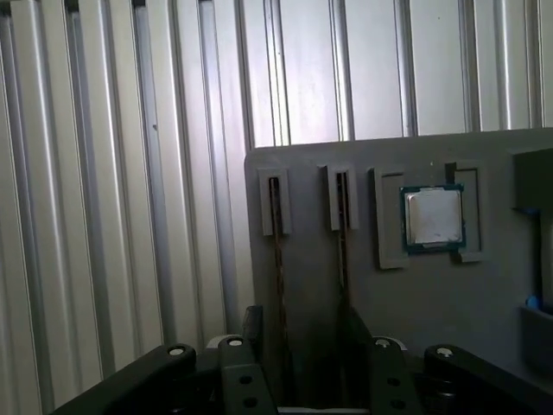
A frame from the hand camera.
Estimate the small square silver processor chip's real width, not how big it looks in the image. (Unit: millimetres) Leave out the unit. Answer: 33
